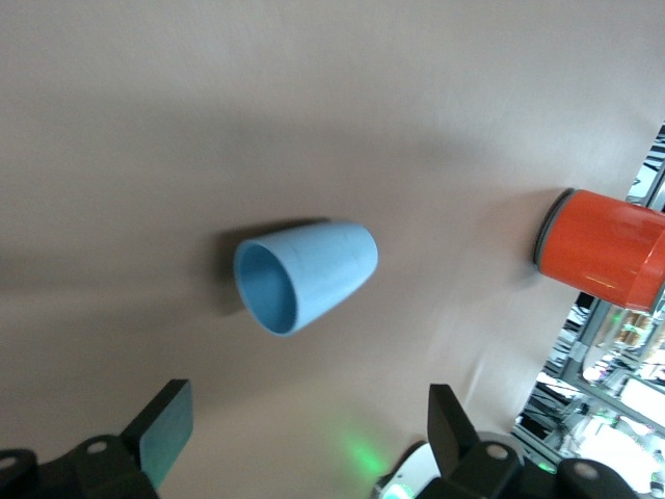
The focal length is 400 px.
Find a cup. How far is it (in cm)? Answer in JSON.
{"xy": [304, 274], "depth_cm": 27.8}
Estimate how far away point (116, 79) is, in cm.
21.5
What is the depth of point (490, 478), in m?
0.094
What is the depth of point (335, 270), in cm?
30.2
